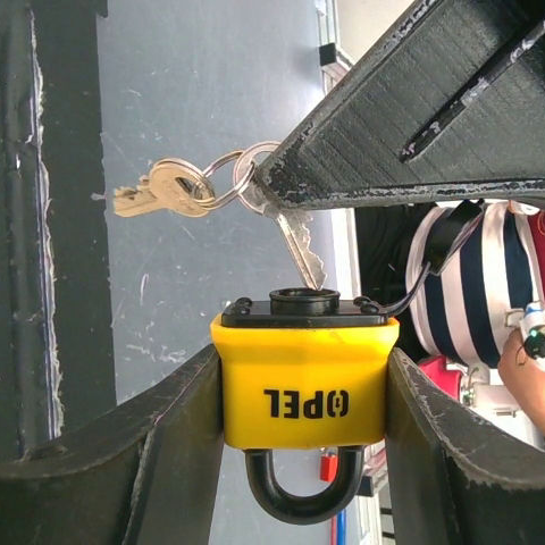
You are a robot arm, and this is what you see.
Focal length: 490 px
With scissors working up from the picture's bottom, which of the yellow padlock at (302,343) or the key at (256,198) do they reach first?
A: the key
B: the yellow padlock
B

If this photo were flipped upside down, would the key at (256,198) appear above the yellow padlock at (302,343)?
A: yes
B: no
B

